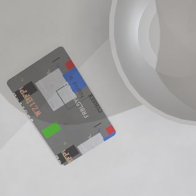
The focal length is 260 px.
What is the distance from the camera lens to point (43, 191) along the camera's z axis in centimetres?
21.5

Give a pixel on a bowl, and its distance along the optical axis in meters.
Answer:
(184, 42), 0.212 meters

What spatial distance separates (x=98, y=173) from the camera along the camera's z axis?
8.70 inches

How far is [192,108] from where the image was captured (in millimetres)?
194

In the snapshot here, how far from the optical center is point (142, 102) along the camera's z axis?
0.171 metres

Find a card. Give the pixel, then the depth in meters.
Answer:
(61,106), 0.207 meters

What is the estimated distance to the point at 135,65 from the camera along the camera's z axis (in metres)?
0.198

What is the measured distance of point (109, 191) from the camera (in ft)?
0.737
